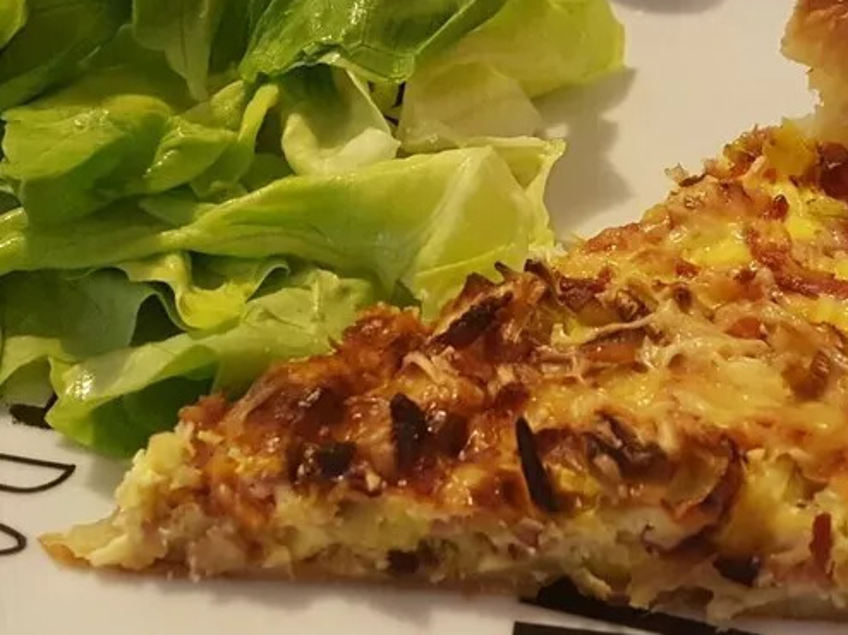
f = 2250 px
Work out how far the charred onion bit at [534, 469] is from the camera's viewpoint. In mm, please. 335 millimetres.
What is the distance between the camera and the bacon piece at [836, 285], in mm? It's roughly 363 millimetres from the lens.
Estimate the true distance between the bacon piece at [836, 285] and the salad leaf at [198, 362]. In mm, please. I'd say 104 millimetres.
